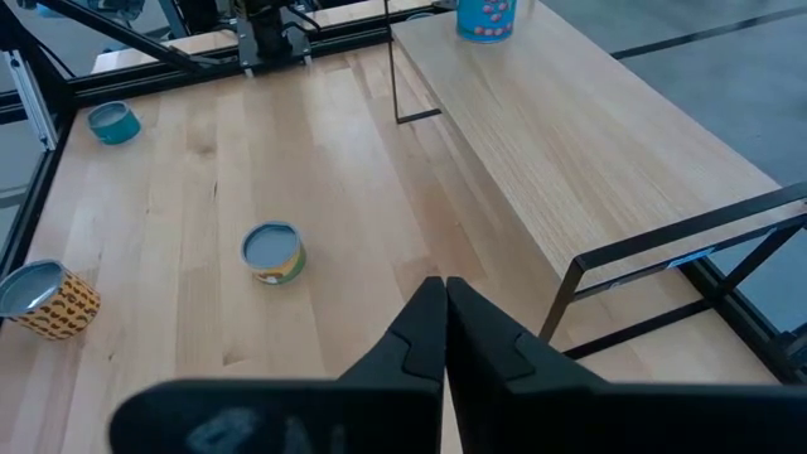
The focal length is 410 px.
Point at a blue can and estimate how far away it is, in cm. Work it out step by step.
Pixel: (492, 30)
Edges: (458, 21), (513, 21)
Span in the image = 513 − 458 = 55 px
Physical span ≈ 6.2 cm
Depth = focal length × physical span ÷ span in the image = 410 × 6.2 ÷ 55 = 46.2 cm
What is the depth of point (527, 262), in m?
0.451
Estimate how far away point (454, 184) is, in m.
0.532
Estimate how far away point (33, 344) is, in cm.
42.4
